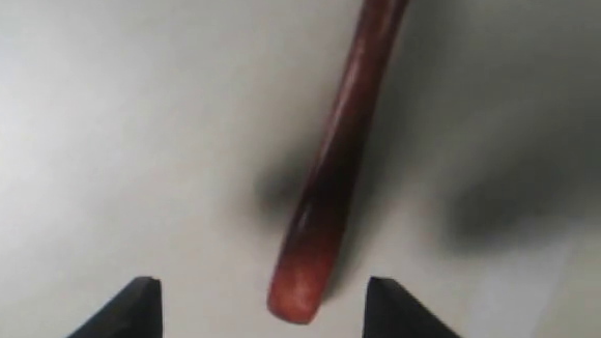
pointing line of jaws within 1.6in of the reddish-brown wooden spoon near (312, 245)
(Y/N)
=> Y.
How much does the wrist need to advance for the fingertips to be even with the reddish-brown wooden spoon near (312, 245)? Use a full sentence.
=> The along-axis distance from the fingertips to the reddish-brown wooden spoon near (312, 245) works out to 0.9cm.
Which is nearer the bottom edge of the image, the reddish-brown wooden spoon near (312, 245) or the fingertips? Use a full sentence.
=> The fingertips are nearer the bottom of the image than the reddish-brown wooden spoon near (312, 245).
